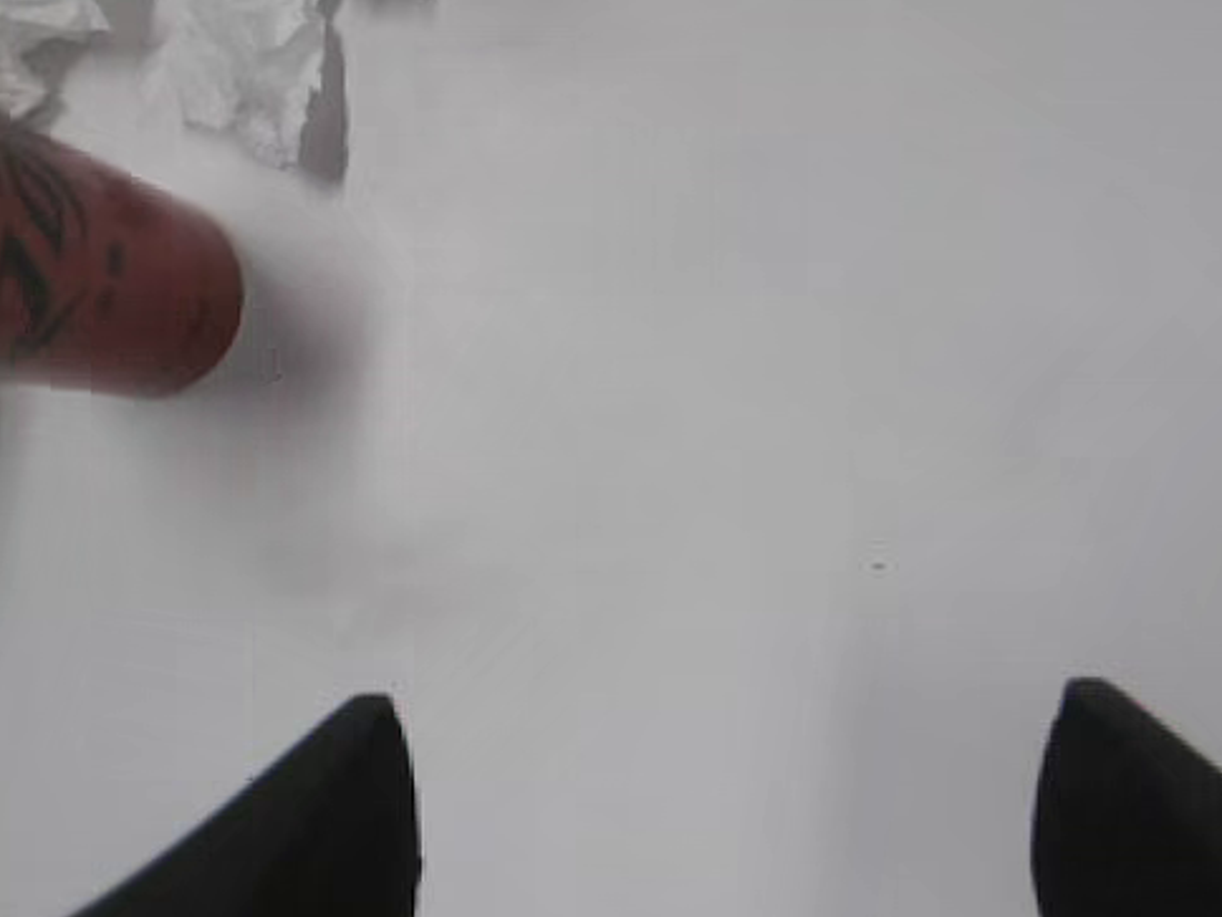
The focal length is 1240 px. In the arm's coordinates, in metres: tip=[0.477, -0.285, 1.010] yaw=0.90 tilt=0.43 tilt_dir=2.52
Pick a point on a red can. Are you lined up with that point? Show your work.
Red can: pixel (56, 276)
Going straight down, the gripper lands at: (736, 624)
Gap right in the image: about -0.133 m
Gap up in the image: about 0.077 m
Image right, in the arm's axes = (cos(yaw), sin(yaw)) = (cos(0.90), sin(0.90)) = (0.622, 0.783)
Image up, in the arm's axes = (-sin(yaw), cos(yaw)) = (-0.783, 0.622)
Move = gap right * image right + gap up * image up = -0.133 * (0.622, 0.783) + 0.077 * (-0.783, 0.622) = (-0.143, -0.056) m
New position = tip + move = (0.477, -0.285) + (-0.143, -0.056) = (0.334, -0.341) m
Length of the move = sqrt((-0.143)^2 + (-0.056)^2) = 0.154 m
Lined up (within 0.02 m)? 0.154 >= 0.02, so no
